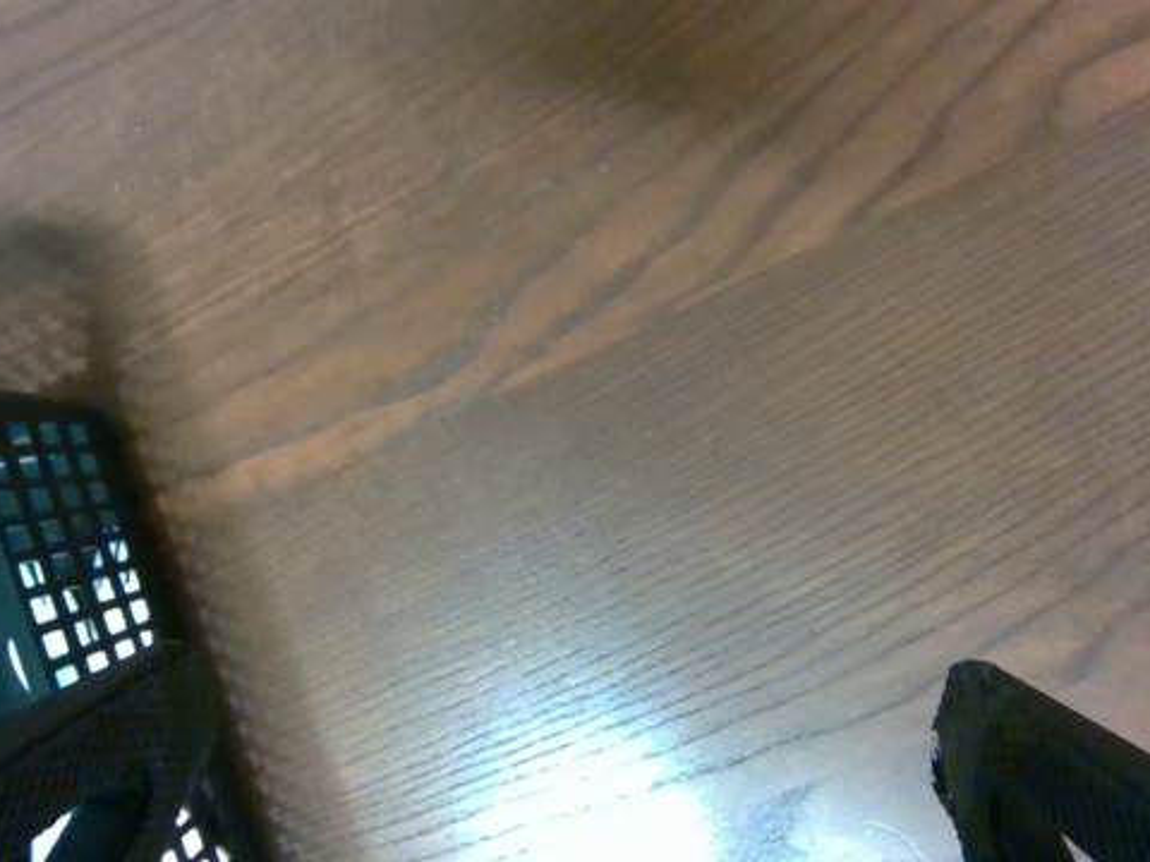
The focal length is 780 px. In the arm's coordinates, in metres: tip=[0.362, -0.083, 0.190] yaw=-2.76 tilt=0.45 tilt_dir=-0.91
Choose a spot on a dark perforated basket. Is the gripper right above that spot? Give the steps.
Dark perforated basket: at (13, 487)
Spot straight below the gripper: (642, 521)
Gap right in the picture: about -0.204 m
Gap up in the picture: about 0.015 m
Picture right, in the arm's axes = (cos(yaw), sin(yaw)) = (cos(-2.76), sin(-2.76)) = (-0.928, -0.372)
Picture up, in the arm's axes = (-sin(yaw), cos(yaw)) = (0.372, -0.928)
Move = gap right * picture right + gap up * picture up = -0.204 * (-0.928, -0.372) + 0.015 * (0.372, -0.928) = (0.195, 0.062) m
Target = tip + move = (0.362, -0.083) + (0.195, 0.062) = (0.557, -0.021) m
Length of the move = sqrt(0.195^2 + 0.062^2) = 0.205 m
Lined up (within 0.02 m)? 0.205 >= 0.02, so no
